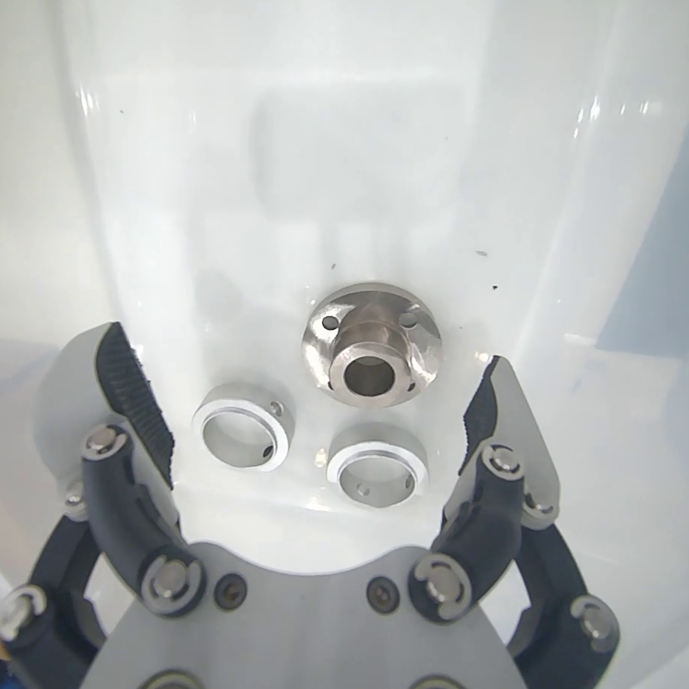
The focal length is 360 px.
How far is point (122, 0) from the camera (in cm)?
10.8
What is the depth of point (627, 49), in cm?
9.2
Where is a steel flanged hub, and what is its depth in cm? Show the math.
Position in the image: (371, 361)
Endpoints: (302, 345), (440, 345)
Apparent size = 440 - 302 = 138 px
Physical size ~ 5.3 cm
Distance from the camera = focal length * physical size / apparent size = 360 * 5.3 / 138 = 13.8 cm
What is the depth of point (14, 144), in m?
0.136
